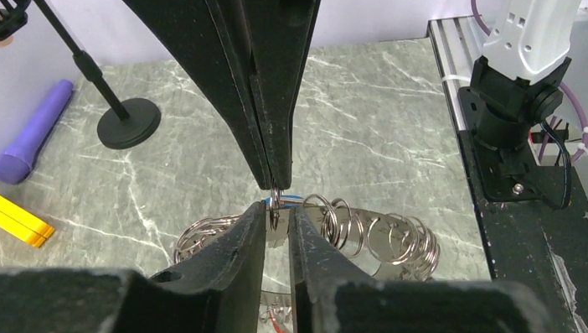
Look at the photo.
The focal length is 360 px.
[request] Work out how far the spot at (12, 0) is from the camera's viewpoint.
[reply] 39.1 cm.
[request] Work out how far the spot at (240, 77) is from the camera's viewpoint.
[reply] 9.7 cm.
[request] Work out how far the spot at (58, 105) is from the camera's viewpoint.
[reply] 67.2 cm.
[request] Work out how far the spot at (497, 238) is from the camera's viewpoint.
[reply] 41.8 cm.
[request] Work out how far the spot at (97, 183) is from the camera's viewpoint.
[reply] 56.4 cm.
